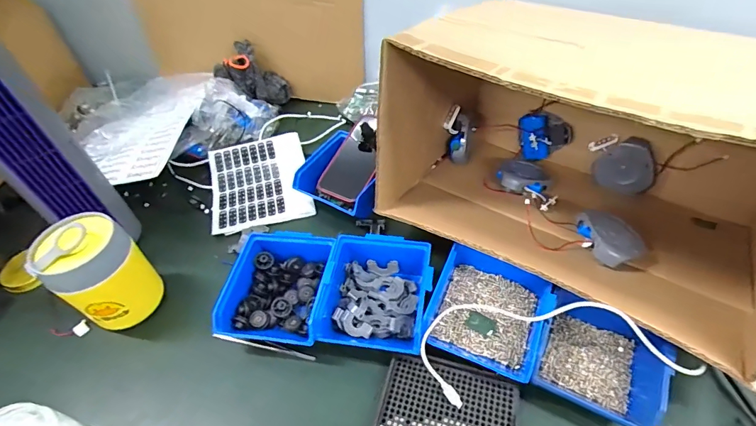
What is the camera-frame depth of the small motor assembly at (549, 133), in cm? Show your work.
Edge pixels: (518, 134), (573, 134)
Physical size across the view ≈ 8.6 cm
Size in the image = 573 − 518 = 55 px
Focal length ≈ 400 px
Distance from the camera = focal length × physical size ÷ size in the image = 400 × 8.6 ÷ 55 = 62.5 cm
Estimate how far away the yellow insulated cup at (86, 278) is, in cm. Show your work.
Edge pixels: (48, 227), (149, 316)
Physical size across the view ≈ 16.4 cm
Size in the image = √((149 − 48)² + (316 − 227)²) = 135 px
Distance from the camera = focal length × physical size ÷ size in the image = 400 × 16.4 ÷ 135 = 48.6 cm
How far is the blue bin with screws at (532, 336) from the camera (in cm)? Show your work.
Edge pixels: (433, 291), (541, 335)
Physical size across the view ≈ 13.1 cm
Size in the image = √((541 − 433)² + (335 − 291)²) = 117 px
Distance from the camera = focal length × physical size ÷ size in the image = 400 × 13.1 ÷ 117 = 44.8 cm
